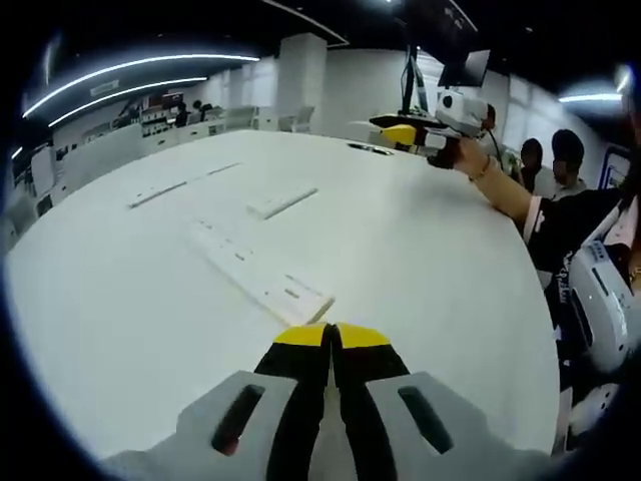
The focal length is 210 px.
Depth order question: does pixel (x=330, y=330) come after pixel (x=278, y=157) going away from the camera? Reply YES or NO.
NO
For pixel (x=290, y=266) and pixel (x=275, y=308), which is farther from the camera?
pixel (x=290, y=266)
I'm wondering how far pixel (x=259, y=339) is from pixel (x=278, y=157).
roughly 17.0 inches
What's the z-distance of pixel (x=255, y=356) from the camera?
roughly 3.9 inches
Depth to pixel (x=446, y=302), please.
roughly 5.5 inches
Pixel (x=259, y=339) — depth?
roughly 4.3 inches
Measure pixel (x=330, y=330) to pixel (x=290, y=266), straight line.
roughly 2.9 inches
